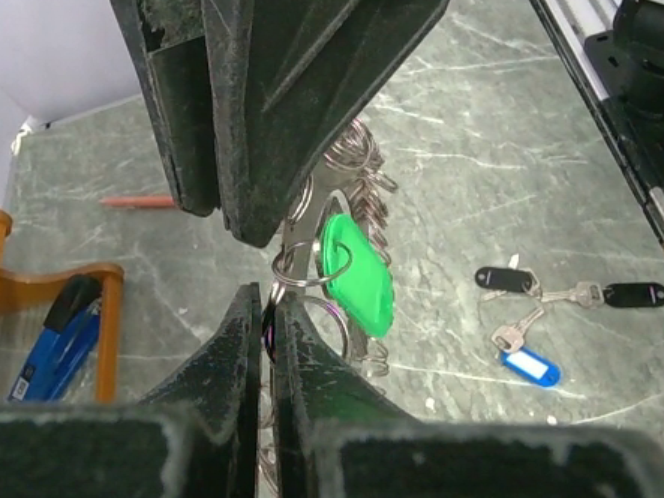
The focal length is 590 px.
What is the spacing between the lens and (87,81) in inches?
31.91

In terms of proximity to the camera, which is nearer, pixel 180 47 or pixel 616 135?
pixel 180 47

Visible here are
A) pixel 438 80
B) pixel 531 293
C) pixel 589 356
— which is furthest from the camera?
pixel 438 80

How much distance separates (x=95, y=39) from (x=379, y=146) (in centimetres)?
41.8

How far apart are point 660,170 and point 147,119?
0.591 metres

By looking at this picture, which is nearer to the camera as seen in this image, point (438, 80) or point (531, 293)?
point (531, 293)

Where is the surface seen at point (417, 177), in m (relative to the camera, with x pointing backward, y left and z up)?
(-0.622, -0.088, 0.075)

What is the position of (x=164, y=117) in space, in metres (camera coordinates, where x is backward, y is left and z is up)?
(-0.147, 0.043, 0.034)

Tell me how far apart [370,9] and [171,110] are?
0.183 ft

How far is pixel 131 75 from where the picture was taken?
814mm

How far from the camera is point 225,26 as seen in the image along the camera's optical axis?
111mm

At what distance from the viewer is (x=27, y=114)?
841 mm

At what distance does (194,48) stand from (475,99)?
0.552 meters

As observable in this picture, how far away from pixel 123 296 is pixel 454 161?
387 mm

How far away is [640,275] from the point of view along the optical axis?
524 mm

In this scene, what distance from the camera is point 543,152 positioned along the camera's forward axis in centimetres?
60.2

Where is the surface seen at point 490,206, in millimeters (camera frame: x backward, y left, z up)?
(-586, -153, 42)

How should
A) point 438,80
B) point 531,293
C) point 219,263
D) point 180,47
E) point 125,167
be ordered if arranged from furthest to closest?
1. point 125,167
2. point 438,80
3. point 219,263
4. point 531,293
5. point 180,47

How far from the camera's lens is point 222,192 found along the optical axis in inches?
5.55

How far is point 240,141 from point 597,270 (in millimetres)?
478

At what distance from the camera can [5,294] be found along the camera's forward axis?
0.631m

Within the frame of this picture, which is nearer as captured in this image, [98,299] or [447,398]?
[447,398]

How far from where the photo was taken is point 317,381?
90mm
